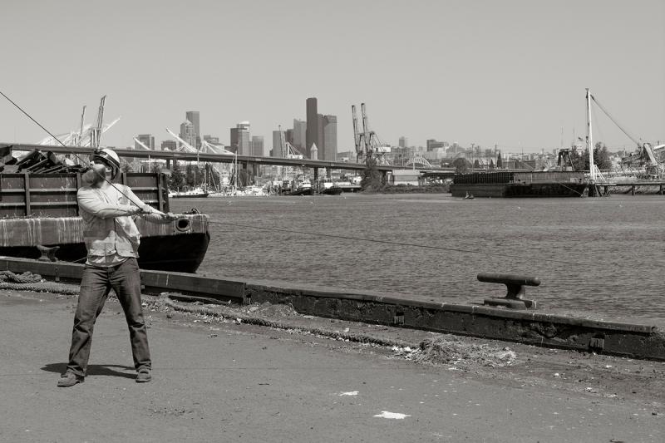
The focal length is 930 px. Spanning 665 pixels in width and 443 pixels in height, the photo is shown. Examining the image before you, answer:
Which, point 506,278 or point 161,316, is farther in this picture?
point 161,316

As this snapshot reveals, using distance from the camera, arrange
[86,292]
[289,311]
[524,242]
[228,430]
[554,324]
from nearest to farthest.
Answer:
[228,430] < [86,292] < [554,324] < [289,311] < [524,242]

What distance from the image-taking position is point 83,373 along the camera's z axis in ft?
27.0

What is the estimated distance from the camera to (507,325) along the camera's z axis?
1031 cm

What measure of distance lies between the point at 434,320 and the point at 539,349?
149cm

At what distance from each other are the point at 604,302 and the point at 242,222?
2281 inches

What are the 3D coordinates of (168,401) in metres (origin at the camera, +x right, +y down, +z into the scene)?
(-1.33, 1.46, 7.56)

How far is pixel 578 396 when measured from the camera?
7793 millimetres

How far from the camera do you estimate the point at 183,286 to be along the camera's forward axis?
46.4 ft

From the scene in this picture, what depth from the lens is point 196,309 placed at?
12742 mm

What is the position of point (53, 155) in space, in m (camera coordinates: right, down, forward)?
(-8.14, -1.92, 27.14)

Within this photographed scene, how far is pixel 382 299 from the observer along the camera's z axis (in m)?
11.6

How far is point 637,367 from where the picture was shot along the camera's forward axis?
8906 millimetres

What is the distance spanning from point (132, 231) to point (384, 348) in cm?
313

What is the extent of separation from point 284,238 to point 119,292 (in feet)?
162

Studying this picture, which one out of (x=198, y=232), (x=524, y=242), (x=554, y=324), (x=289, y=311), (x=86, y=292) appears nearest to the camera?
(x=86, y=292)

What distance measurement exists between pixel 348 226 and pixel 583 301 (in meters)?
49.9

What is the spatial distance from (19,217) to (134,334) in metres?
16.4

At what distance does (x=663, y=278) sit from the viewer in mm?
30312

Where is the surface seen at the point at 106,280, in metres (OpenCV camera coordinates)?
(-2.05, 0.54, 8.43)

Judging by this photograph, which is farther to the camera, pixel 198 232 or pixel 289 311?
pixel 198 232

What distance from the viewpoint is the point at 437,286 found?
2833 centimetres
